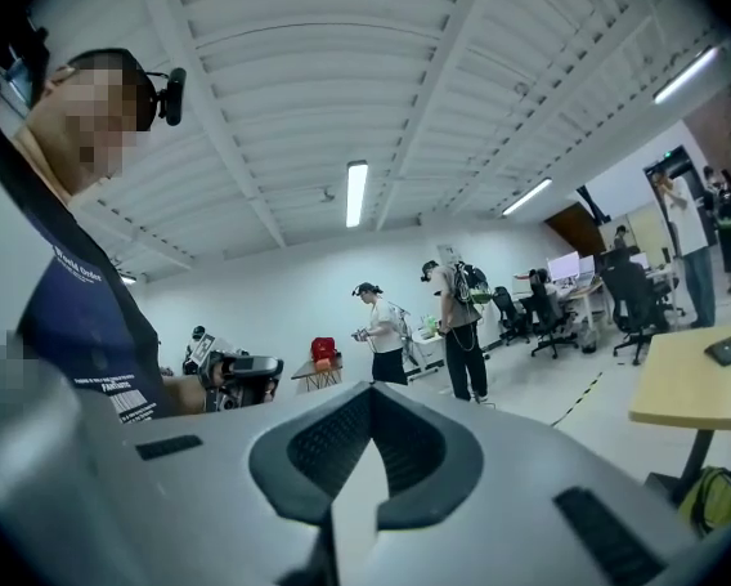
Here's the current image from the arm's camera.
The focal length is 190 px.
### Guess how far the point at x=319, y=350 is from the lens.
Somewhere near 117.6 in.

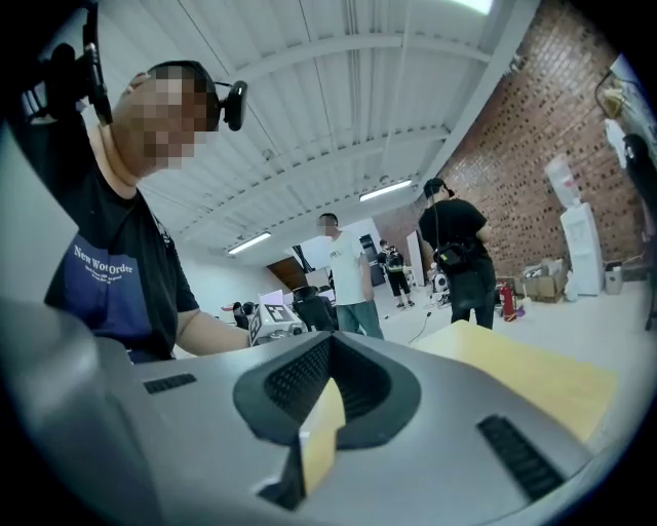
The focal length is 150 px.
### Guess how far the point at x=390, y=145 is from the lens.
Somewhere near 82.8 in.

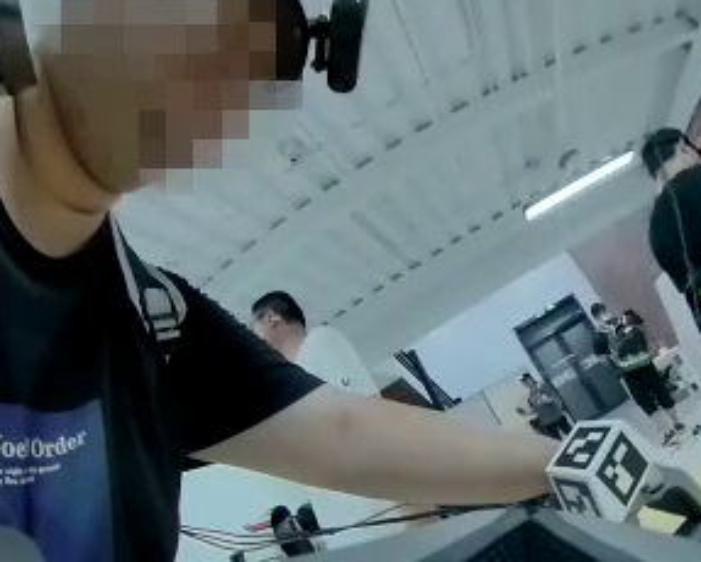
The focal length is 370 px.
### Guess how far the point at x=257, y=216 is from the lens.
Somewhere near 111.1 in.

